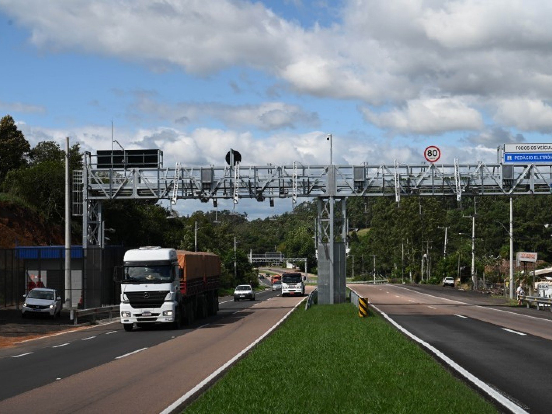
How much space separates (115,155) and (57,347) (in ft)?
80.4

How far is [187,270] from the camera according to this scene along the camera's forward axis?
35.3m

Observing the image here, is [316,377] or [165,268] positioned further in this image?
[165,268]

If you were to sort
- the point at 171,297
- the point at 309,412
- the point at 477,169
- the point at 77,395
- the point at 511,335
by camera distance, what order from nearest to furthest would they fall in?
1. the point at 309,412
2. the point at 77,395
3. the point at 511,335
4. the point at 171,297
5. the point at 477,169

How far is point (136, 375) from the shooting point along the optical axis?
16.7 metres

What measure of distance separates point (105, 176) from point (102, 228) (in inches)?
625

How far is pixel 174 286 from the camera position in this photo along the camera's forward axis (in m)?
32.5

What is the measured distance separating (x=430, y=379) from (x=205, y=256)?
1095 inches

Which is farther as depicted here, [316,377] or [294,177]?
[294,177]

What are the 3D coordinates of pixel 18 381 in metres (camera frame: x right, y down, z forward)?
(-5.51, 3.73, 16.23)

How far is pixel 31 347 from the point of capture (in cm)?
2578

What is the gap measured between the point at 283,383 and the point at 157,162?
35.8 meters

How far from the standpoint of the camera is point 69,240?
39.9m

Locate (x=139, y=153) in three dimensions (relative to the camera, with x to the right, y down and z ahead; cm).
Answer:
(-862, -337, 4793)

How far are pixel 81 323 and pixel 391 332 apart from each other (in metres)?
19.3

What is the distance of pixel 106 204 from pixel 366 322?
42.3 metres

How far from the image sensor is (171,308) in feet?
104

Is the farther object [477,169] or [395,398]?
[477,169]

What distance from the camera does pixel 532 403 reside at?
38.2 feet

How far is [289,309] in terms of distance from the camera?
48430 millimetres

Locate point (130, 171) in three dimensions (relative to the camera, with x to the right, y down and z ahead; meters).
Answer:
(-9.25, -2.29, 48.31)

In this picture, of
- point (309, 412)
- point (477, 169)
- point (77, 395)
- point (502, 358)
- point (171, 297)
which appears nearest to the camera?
point (309, 412)

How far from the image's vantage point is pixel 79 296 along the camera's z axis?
45845 mm
